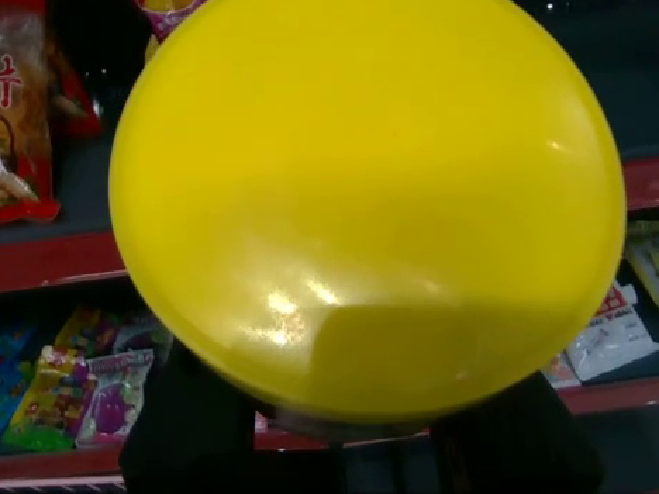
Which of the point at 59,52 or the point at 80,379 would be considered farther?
the point at 80,379

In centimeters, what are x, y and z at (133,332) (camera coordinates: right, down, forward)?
(-33.8, 14.9, 76.2)

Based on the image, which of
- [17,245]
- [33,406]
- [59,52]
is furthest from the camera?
[33,406]

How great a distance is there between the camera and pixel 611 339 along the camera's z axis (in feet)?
2.31

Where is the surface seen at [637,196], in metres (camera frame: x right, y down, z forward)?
(0.242, -0.040, 0.378)

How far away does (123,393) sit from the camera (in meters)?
0.66

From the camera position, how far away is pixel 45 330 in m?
0.77

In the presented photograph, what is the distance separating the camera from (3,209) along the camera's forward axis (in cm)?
36.7

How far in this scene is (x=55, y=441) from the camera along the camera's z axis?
0.64 metres

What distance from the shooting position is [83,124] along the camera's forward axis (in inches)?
19.04

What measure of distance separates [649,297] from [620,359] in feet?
0.49

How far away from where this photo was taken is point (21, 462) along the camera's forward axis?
2.089 feet

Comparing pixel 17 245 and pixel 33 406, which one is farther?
pixel 33 406

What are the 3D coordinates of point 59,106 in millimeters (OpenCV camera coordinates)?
(-287, -150, 469)

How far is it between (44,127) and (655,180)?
52.6 cm

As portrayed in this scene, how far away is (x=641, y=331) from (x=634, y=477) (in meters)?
0.47

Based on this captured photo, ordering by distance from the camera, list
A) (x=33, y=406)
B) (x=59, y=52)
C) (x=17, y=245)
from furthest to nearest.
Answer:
1. (x=33, y=406)
2. (x=59, y=52)
3. (x=17, y=245)

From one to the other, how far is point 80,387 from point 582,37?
2.726 feet

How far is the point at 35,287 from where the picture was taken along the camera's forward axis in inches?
14.43

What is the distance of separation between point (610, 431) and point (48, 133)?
1.19 meters

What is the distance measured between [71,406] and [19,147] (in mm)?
456

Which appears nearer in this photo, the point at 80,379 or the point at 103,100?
the point at 103,100

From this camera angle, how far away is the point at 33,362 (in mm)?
728
